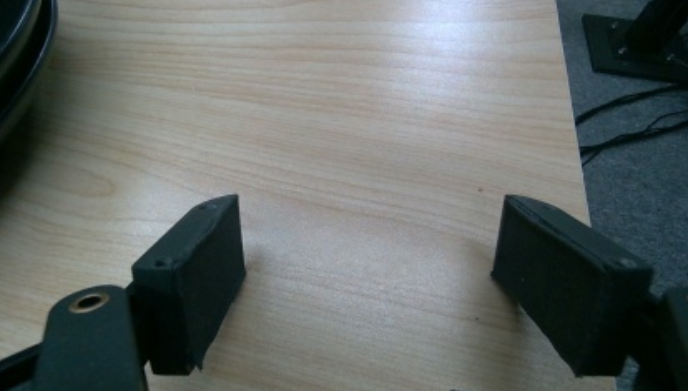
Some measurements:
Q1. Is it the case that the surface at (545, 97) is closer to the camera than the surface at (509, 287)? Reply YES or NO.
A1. NO

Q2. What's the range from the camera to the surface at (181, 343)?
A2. It's roughly 6.4 centimetres from the lens.

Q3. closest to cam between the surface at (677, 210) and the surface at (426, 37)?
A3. The surface at (426, 37) is the nearer one.

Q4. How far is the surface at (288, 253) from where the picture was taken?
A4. Around 10.7 centimetres.

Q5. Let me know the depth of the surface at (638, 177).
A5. 92.4 centimetres, roughly.

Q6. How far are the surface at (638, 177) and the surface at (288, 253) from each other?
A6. It comes to 112.4 centimetres.

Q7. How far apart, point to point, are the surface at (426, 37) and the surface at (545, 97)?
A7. Best guess: 5.6 centimetres.

